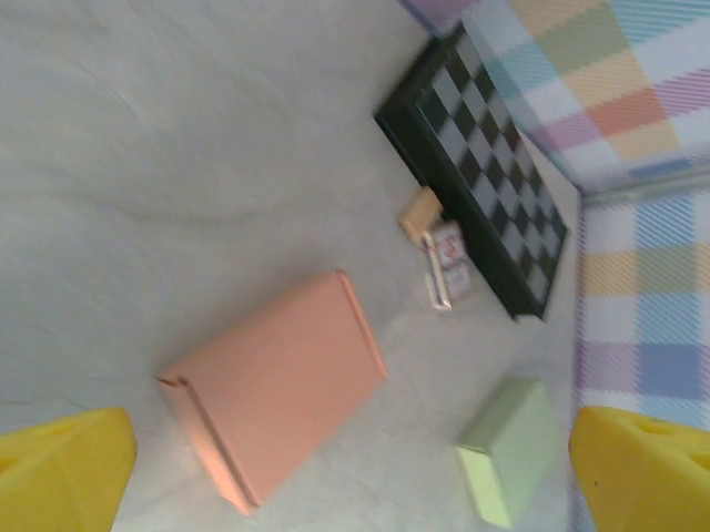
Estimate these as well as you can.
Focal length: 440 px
Question: Determine whether the surface at [422, 359] or the surface at [691, 378] is closer to the camera.
Answer: the surface at [422, 359]

Question: Estimate how far from the lens the paper box @ [279, 388] is. A rough figure will do.
Answer: 30 cm

Question: What distance is the surface at [434, 114] from the camera at? A rough figure will do.
Answer: 45 cm

